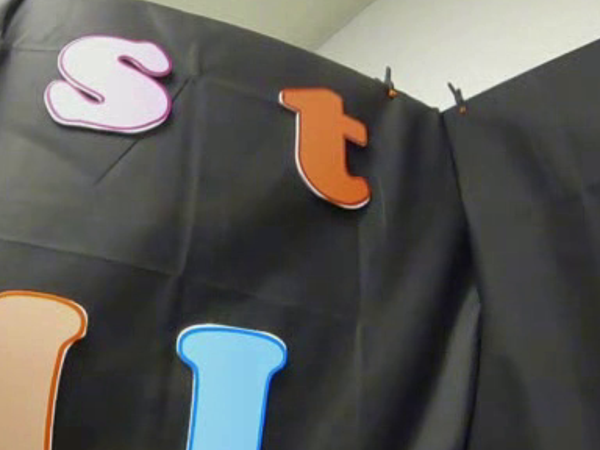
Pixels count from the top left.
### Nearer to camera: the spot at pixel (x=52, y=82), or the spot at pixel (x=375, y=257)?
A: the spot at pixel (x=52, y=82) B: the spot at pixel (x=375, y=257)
A

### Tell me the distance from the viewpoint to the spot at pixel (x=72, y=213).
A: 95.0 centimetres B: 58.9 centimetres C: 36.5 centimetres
B

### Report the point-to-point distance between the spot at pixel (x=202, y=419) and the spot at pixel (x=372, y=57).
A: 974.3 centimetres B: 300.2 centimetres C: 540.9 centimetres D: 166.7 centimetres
D

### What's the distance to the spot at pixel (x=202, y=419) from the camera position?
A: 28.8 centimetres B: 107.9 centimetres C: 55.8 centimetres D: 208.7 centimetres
C

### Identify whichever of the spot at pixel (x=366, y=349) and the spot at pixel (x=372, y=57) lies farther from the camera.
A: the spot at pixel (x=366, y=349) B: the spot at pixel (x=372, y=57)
B

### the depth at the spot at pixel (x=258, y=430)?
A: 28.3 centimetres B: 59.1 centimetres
B

